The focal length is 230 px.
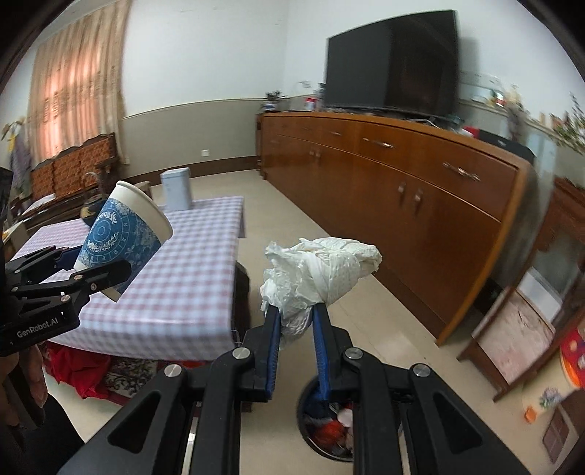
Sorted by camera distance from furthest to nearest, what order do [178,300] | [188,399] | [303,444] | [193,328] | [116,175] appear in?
[116,175]
[303,444]
[178,300]
[193,328]
[188,399]

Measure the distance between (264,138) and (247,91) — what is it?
80.5 centimetres

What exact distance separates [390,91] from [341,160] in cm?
52.6

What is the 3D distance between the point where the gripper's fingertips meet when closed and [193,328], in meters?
0.23

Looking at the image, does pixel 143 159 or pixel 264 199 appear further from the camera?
pixel 143 159

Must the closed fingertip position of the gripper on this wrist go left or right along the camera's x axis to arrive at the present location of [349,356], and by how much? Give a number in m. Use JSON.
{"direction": "right", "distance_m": 0.018}

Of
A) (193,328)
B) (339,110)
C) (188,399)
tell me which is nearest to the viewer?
(188,399)

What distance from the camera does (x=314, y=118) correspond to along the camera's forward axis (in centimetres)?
124.3

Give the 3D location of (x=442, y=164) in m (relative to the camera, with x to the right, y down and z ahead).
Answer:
(0.501, -0.295, 0.600)

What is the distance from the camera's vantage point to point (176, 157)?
231.9 cm

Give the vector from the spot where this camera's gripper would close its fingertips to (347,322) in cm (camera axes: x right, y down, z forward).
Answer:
(21.1, 24.9, 72.5)

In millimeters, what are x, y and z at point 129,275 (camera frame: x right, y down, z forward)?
(-125, 18, 136)

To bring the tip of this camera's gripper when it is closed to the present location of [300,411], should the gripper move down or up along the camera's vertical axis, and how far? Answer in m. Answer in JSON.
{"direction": "down", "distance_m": 0.281}

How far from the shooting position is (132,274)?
0.15 m

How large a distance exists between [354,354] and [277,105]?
2813 millimetres

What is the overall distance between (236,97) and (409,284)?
2.71m

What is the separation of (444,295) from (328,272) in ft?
2.67

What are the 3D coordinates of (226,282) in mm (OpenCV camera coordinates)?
(-116, 53, 369)

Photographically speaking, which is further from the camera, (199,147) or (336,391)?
(199,147)

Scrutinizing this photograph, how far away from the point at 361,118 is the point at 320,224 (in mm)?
762

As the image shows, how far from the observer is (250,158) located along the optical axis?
2.74 meters

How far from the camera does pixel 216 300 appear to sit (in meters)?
0.33

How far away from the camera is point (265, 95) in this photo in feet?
7.63

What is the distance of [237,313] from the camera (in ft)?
2.49

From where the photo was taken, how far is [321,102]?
5.181 feet

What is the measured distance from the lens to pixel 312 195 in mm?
1500
